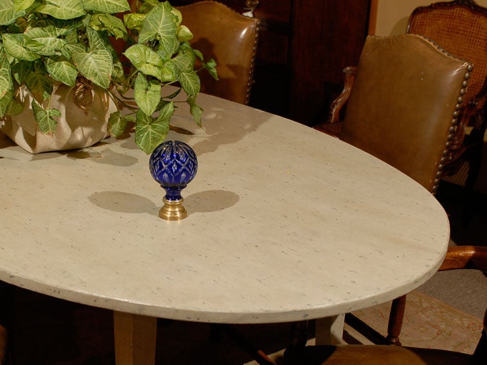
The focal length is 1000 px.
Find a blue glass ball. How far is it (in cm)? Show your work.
Position in the image: (173, 167)
Endpoints: (173, 141), (173, 199)
Span in the image = 199 - 141 = 58 px
True span: about 10.7 cm
Distance = focal length * true span / span in the image = 1000 * 10.7 / 58 = 184.5 cm
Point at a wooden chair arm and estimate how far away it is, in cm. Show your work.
Position in the image: (343, 94)
Endpoints: (331, 122), (353, 66)
Span in the image = sqrt((353 - 331)^2 + (122 - 66)^2) = 60 px
True span: about 19.6 cm
Distance = focal length * true span / span in the image = 1000 * 19.6 / 60 = 326.7 cm
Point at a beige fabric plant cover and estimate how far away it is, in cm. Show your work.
Position in the image: (68, 121)
Endpoints: (2, 131), (116, 109)
Span in the image = sqrt((116 - 2)^2 + (131 - 109)^2) = 116 px
True span: about 24.5 cm
Distance = focal length * true span / span in the image = 1000 * 24.5 / 116 = 211.2 cm
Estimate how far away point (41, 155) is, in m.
2.167
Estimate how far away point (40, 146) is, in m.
2.142
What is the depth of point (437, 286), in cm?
298.6
